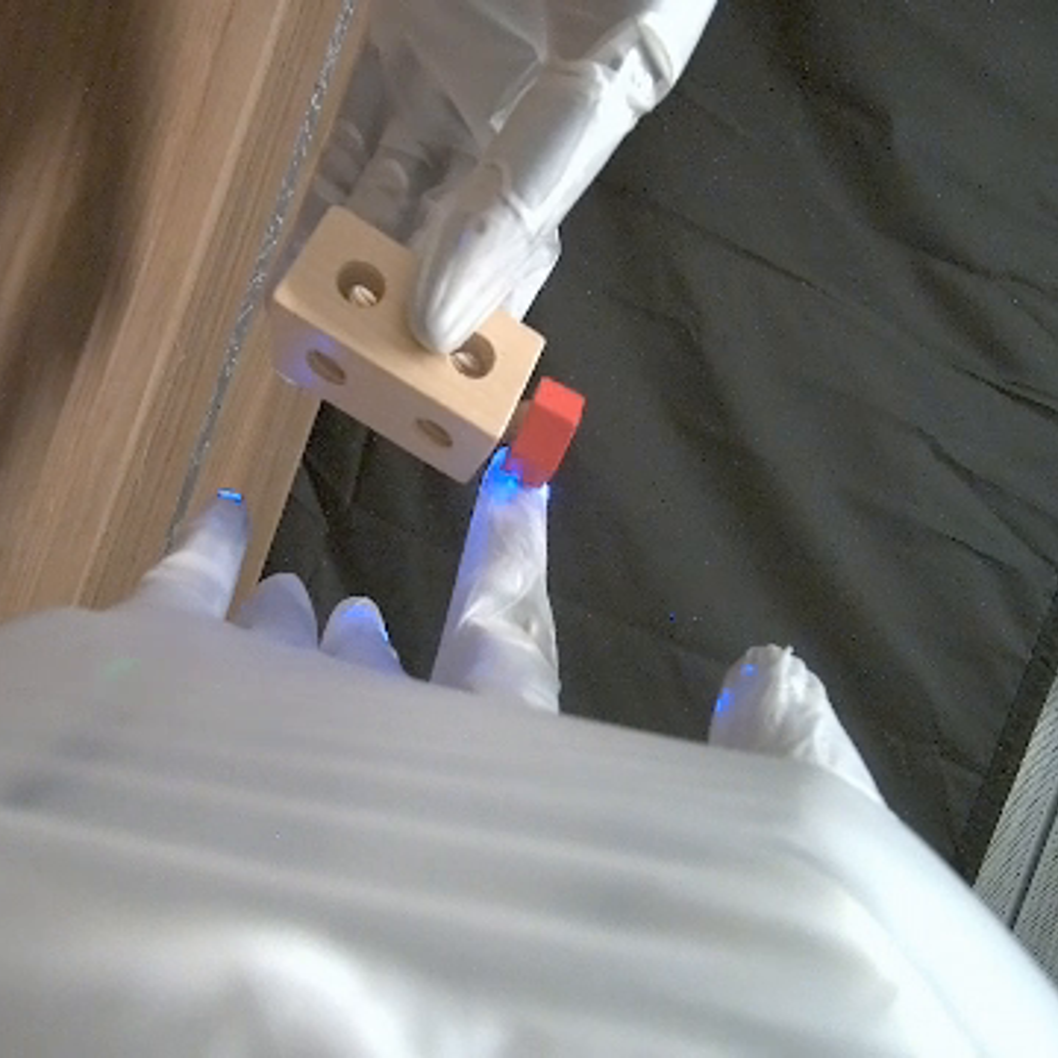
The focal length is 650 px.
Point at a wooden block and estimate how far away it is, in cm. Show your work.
Location: (395, 333)
Edges: (287, 275), (509, 419)
Size in the image = √((509 - 287)² + (419 - 275)²) = 265 px
Physical size ≈ 5.8 cm
Distance = focal length × physical size / size in the image = 650 × 5.8 / 265 = 14.2 cm
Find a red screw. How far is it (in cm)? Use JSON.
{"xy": [545, 427], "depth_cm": 14.3}
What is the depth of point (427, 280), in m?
0.151
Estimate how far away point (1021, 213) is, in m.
0.677
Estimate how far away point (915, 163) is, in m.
0.672
